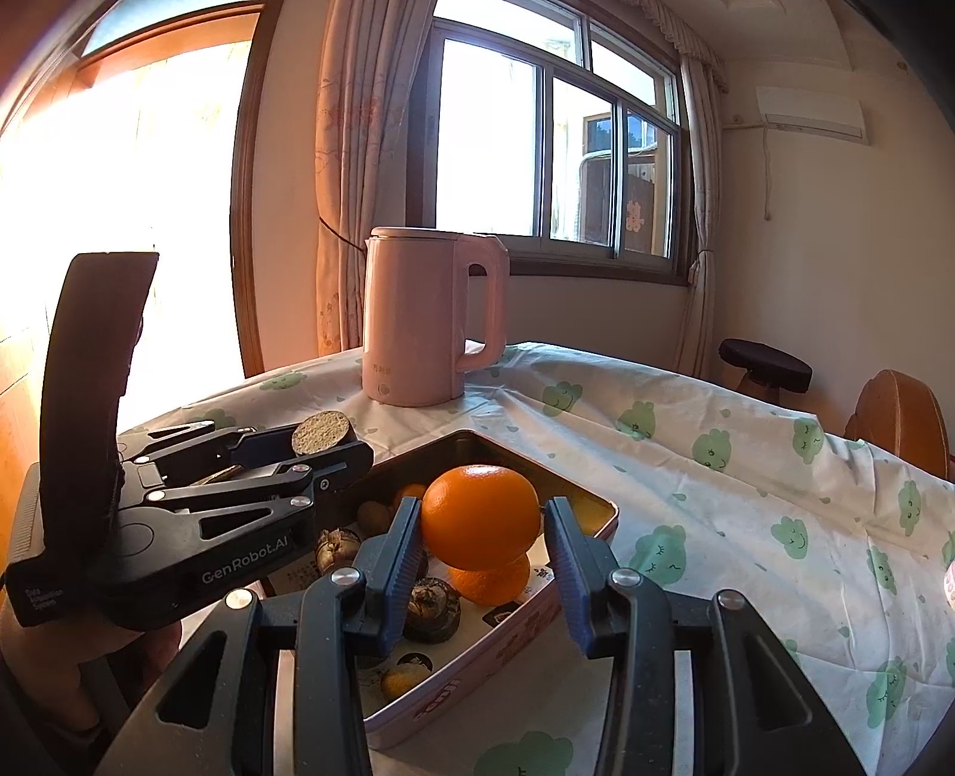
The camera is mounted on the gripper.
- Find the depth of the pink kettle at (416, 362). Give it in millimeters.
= 429
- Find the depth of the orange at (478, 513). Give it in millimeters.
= 103
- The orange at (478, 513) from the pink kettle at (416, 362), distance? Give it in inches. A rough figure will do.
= 14
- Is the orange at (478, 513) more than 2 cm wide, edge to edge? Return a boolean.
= true
